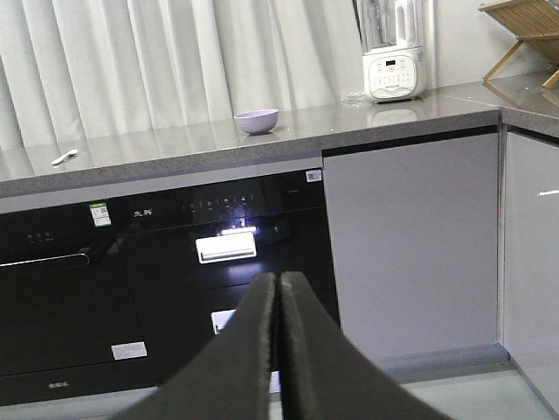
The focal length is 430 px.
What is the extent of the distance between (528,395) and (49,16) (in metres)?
2.01

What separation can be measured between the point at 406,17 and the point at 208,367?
152.1cm

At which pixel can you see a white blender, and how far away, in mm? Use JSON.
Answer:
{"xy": [394, 52], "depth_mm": 1410}

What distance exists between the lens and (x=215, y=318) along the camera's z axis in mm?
1319

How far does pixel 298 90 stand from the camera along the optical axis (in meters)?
1.70

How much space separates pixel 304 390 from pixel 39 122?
6.383 ft

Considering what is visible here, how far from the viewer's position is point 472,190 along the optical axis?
3.944ft

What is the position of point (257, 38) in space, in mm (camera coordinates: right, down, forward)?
(-82, -594, 1643)

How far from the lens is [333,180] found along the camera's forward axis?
3.842 ft

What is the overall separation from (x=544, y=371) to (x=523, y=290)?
0.648 feet

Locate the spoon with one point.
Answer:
(64,157)

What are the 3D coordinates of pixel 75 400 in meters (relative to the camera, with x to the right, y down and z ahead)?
(-0.638, 0.640, 1.379)

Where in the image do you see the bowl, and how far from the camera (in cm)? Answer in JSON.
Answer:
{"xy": [256, 121], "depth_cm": 126.3}

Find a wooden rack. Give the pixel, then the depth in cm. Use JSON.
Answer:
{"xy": [524, 27], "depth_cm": 144.9}

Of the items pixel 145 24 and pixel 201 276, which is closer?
pixel 201 276

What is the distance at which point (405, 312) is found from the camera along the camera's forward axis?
1314 mm

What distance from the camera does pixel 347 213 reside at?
121.0cm

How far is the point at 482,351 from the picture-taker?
4.421ft

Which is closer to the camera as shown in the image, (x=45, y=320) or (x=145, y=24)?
(x=45, y=320)

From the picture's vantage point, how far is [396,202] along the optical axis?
1.20 m

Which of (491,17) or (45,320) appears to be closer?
(45,320)
